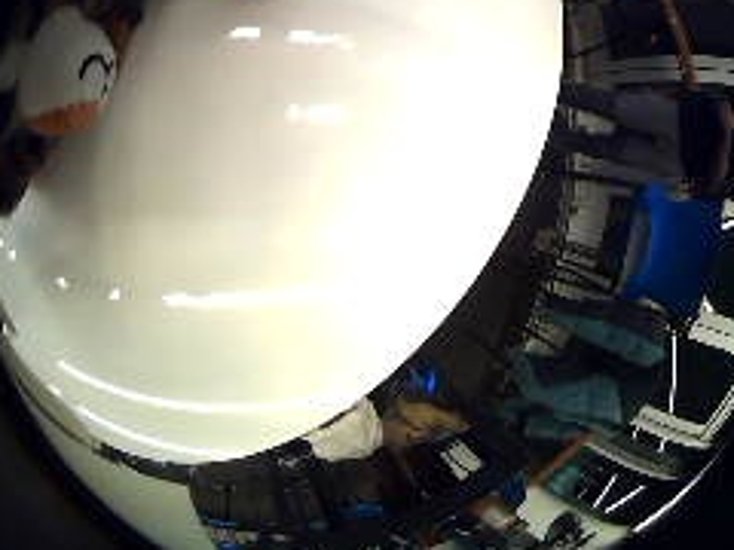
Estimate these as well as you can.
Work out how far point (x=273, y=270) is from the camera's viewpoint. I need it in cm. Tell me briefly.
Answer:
That's 8.3cm.
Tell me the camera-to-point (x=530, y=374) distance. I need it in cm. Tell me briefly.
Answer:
It's about 81.1cm away.
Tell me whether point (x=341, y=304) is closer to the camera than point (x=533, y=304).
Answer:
yes
